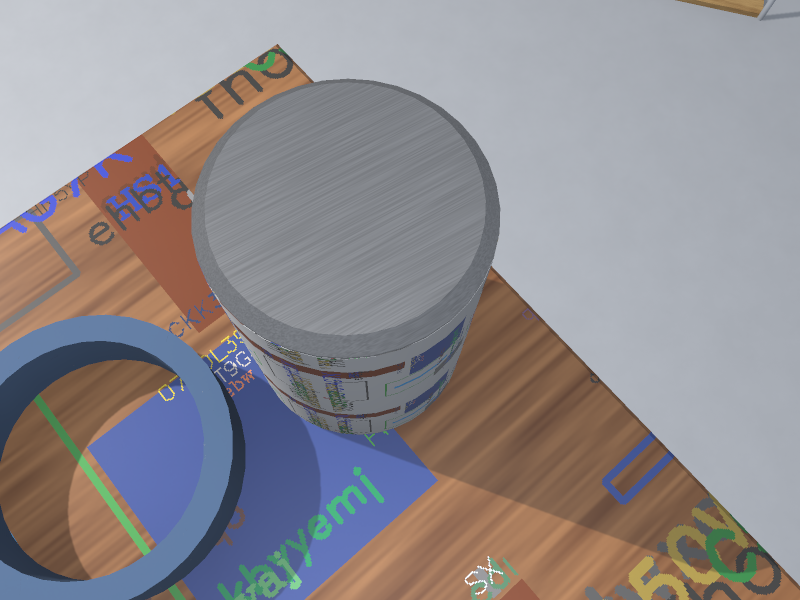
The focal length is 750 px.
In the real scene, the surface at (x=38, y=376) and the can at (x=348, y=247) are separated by 15.0 cm, point to point.
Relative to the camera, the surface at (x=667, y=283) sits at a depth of 126.1 cm.
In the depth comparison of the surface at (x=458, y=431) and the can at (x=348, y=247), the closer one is the can at (x=348, y=247).
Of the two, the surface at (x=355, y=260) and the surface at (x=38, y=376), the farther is the surface at (x=38, y=376).
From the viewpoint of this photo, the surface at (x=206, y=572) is 25.2 cm away.
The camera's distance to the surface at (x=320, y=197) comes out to 17.7 cm.
